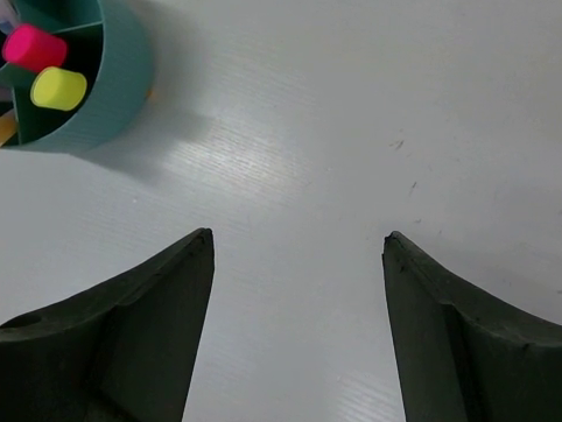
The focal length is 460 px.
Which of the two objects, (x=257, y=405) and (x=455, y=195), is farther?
(x=257, y=405)

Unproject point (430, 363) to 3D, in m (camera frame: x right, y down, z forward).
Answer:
(0.029, 0.029, 0.087)

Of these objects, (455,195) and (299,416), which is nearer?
(455,195)

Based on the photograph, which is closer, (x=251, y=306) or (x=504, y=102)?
(x=504, y=102)

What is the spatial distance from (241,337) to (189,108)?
0.203m

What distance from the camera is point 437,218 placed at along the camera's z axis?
1.217 feet

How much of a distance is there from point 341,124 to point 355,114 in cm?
1.4

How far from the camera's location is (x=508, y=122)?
0.357 metres

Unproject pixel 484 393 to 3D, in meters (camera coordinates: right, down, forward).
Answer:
(0.027, 0.024, 0.060)

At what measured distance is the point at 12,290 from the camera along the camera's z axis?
0.440 m

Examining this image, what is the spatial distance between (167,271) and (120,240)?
33.2 cm

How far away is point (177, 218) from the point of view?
1.343 feet

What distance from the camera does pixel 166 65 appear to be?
1.325ft

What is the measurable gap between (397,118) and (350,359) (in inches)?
8.12

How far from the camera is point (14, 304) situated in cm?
44.1

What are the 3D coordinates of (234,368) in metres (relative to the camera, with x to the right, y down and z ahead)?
(-0.039, 0.136, 0.408)

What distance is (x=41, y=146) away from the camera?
334mm

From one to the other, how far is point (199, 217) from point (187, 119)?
0.086m

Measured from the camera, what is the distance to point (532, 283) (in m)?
0.361

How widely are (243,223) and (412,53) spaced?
203mm

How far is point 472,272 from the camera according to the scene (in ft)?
1.209
